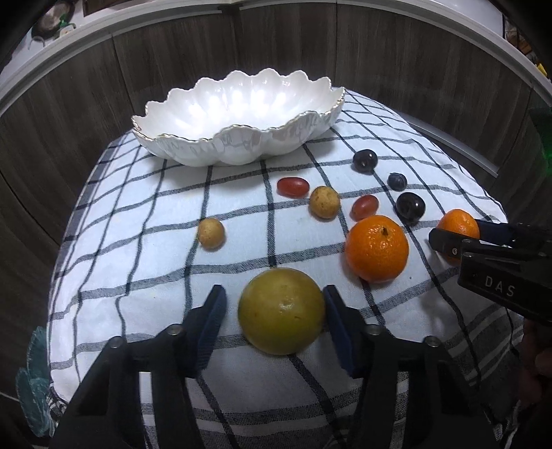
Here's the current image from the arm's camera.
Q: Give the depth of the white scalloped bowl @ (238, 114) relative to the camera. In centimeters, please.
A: 30.7
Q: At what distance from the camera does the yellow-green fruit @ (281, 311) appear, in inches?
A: 3.5
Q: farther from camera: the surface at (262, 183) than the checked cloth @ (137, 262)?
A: yes
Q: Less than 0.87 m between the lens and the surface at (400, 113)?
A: yes
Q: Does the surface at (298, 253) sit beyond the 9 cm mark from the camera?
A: yes
